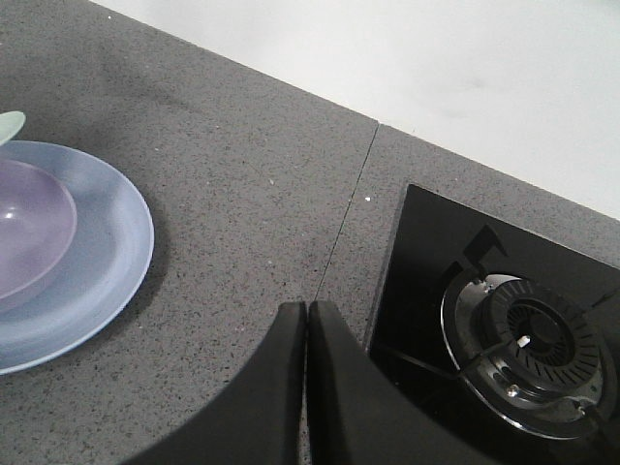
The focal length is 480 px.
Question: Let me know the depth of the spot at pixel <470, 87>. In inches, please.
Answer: 22.8

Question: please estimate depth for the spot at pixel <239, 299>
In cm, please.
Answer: 41.8

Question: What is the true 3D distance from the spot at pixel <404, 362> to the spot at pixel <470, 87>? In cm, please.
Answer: 34.5

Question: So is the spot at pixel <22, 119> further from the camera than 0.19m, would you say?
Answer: yep

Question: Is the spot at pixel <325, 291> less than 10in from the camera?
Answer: nope

